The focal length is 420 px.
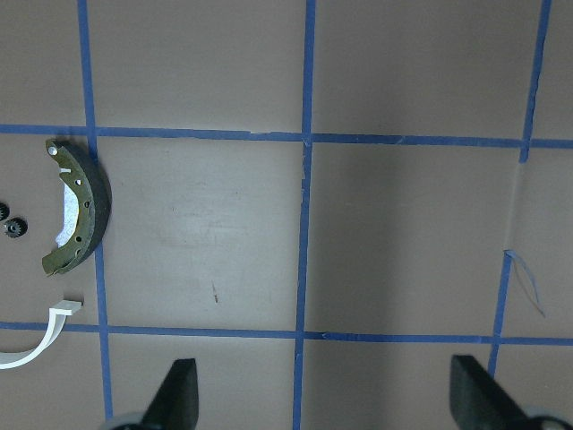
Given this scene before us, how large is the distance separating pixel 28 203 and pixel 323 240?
1.132ft

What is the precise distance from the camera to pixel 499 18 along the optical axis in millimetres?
432

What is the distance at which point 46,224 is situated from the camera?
1.589 ft

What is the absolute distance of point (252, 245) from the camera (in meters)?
0.49

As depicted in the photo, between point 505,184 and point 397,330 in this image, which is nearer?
point 505,184

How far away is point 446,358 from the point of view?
51.5 centimetres

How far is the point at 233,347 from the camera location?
0.51 meters

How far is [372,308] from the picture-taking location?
50.2 cm

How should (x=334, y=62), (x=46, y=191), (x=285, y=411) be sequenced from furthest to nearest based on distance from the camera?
1. (x=285, y=411)
2. (x=46, y=191)
3. (x=334, y=62)

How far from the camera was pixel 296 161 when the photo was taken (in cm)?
46.6

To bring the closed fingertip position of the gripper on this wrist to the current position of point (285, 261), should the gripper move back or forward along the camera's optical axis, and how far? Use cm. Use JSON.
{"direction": "forward", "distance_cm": 33.1}

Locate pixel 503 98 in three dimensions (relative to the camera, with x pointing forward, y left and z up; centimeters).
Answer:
(44.9, -23.2, 12.7)

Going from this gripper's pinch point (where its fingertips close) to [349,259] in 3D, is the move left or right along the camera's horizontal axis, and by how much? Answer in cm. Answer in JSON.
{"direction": "right", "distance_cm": 5.9}

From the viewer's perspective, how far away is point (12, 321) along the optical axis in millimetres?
511

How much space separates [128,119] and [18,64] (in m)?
0.13

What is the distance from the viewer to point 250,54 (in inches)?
17.42

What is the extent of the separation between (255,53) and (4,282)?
403 millimetres

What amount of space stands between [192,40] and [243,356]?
1.216ft

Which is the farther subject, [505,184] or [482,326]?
[482,326]

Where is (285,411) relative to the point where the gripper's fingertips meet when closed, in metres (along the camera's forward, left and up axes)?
(0.373, 0.017, -0.193)

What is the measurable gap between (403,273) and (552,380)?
0.24 meters

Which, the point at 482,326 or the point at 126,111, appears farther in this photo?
the point at 482,326

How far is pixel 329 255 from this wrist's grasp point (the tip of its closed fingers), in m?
0.33

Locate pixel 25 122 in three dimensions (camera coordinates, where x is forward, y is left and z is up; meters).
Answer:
(0.460, 0.293, 0.105)

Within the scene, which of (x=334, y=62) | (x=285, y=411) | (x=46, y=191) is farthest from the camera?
(x=285, y=411)

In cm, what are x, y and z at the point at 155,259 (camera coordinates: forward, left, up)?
(49.2, 15.8, -5.1)

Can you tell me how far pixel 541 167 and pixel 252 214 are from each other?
1.081 ft
